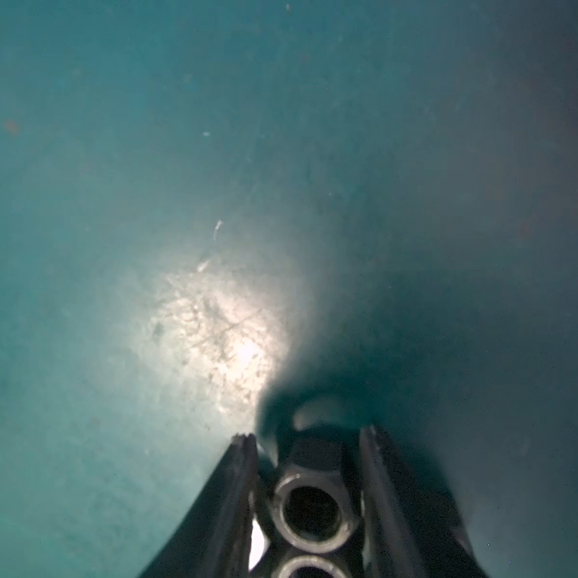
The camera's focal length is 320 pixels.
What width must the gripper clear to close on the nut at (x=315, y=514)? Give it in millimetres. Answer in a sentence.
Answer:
The nut at (x=315, y=514) has a width of 21 mm.
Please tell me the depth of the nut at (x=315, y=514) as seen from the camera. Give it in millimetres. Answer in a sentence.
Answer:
The nut at (x=315, y=514) has a depth from the camera of 87 mm.
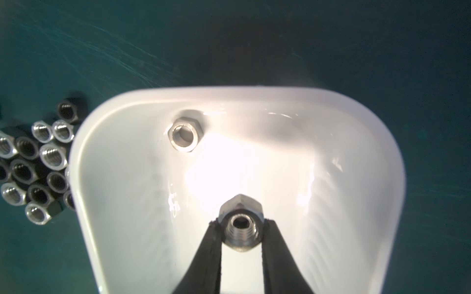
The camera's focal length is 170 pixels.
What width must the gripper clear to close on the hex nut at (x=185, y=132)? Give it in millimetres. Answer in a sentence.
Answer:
The hex nut at (x=185, y=132) has a width of 24 mm.
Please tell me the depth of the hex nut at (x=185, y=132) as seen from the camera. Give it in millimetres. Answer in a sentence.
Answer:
The hex nut at (x=185, y=132) has a depth from the camera of 131 mm.
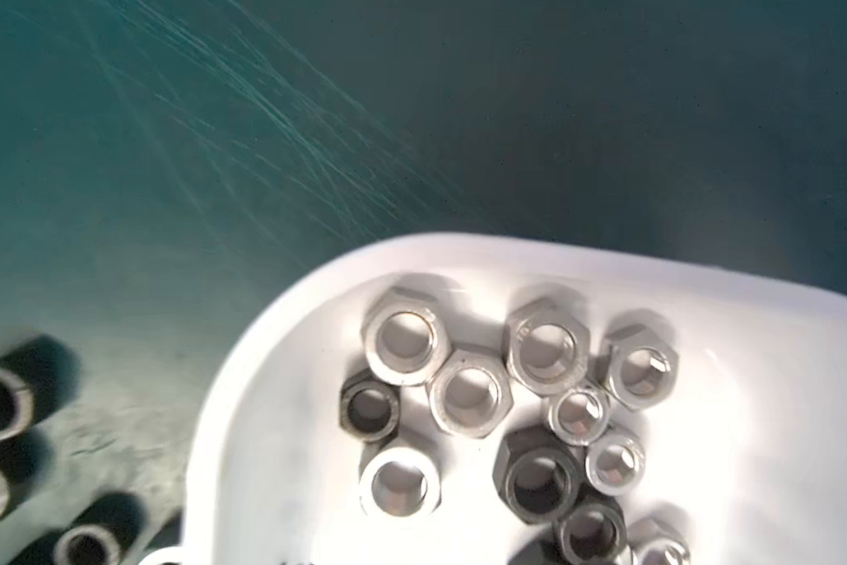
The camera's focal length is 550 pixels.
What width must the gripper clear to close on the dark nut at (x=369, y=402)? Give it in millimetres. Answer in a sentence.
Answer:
The dark nut at (x=369, y=402) has a width of 17 mm.
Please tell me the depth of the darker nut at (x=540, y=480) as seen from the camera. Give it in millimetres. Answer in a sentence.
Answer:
The darker nut at (x=540, y=480) has a depth from the camera of 172 mm.
